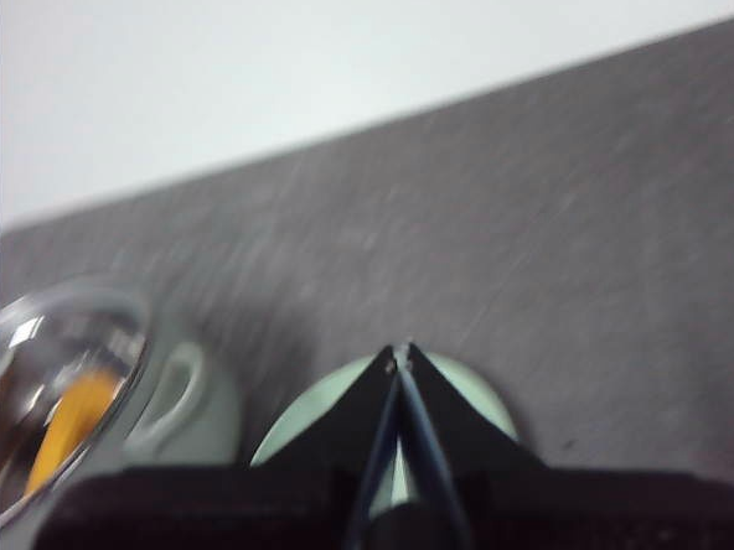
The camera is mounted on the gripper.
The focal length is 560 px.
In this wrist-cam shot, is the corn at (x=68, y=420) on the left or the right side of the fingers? left
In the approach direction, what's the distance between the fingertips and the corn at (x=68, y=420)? 238 millimeters
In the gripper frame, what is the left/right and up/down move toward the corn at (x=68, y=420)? 253 millimeters left / 204 millimeters down
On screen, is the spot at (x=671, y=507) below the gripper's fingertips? yes
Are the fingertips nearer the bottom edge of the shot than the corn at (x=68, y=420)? no
